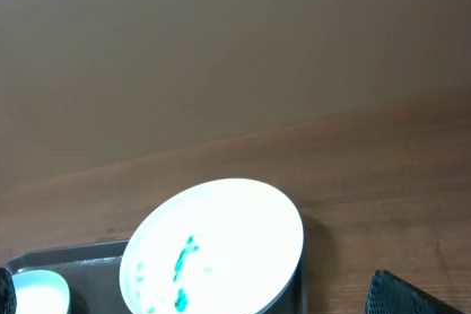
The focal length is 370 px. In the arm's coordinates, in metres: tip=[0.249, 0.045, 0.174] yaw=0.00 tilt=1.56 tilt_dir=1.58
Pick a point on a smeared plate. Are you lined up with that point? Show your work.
Smeared plate: at (210, 259)
Spot straight below the gripper: below the image
Offset right in the image ≈ -0.042 m
Offset up in the image ≈ 0.212 m
Image right, in the arm's axes = (cos(yaw), sin(yaw)) = (cos(0.00), sin(0.00)) = (1.000, 0.000)
Image up, in the arm's axes = (-sin(yaw), cos(yaw)) = (0.000, 1.000)
Move = offset right × image right + offset up × image up = -0.042 × (1.000, 0.000) + 0.212 × (0.000, 1.000) = (-0.042, 0.212) m
Target = tip + move = (0.249, 0.045) + (-0.042, 0.212) = (0.207, 0.257) m
Length of the move = √((-0.042)² + 0.212²) = 0.216 m
Lined up (within 0.02 m)? 0.216 ≥ 0.02, so no
